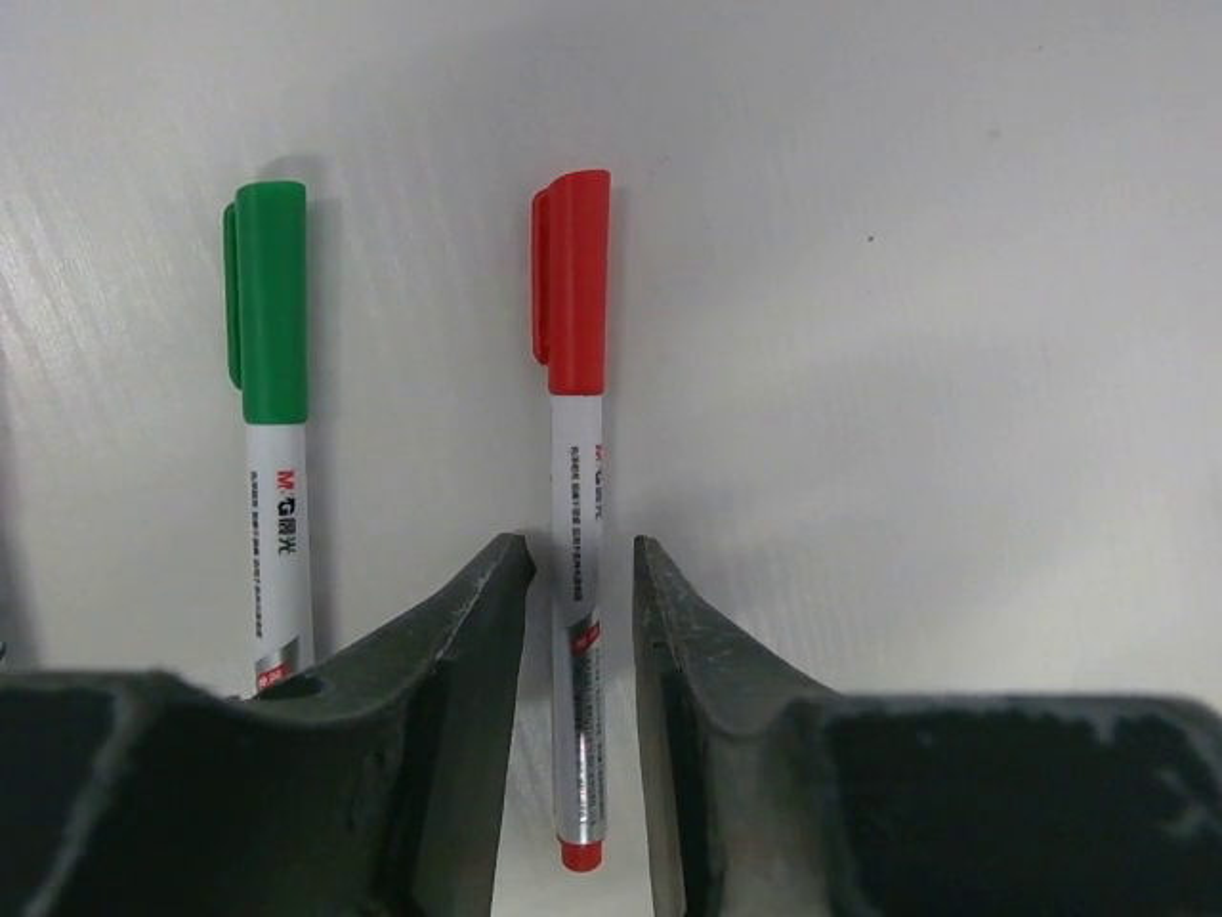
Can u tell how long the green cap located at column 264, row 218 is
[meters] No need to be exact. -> Approximately 0.04 meters.
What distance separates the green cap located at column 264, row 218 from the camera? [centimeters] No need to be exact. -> It's roughly 13 centimeters from the lens.
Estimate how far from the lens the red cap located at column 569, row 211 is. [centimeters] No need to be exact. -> 14 centimeters.
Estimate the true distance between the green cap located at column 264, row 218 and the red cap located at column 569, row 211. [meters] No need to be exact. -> Close to 0.05 meters.
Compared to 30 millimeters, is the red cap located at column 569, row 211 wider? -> No.
